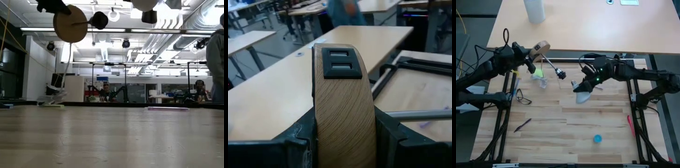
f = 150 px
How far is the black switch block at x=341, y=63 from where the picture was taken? About 4.0in.
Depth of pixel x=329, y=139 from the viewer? About 3.0in.
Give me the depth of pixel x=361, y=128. About 3.2in.
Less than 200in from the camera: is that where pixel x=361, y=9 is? Yep.
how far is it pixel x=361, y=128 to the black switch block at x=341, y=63 About 1.7in.
